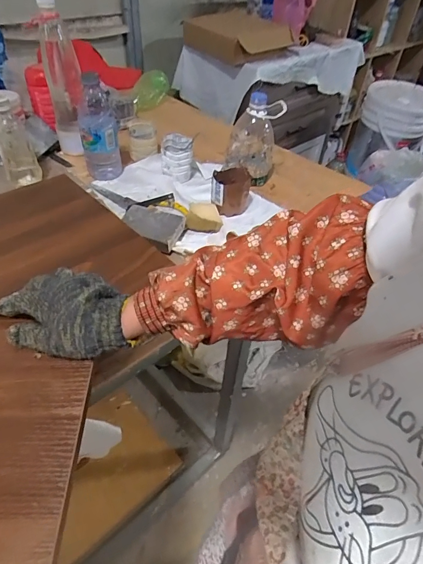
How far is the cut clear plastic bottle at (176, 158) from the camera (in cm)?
77.2
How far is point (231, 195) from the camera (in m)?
0.662
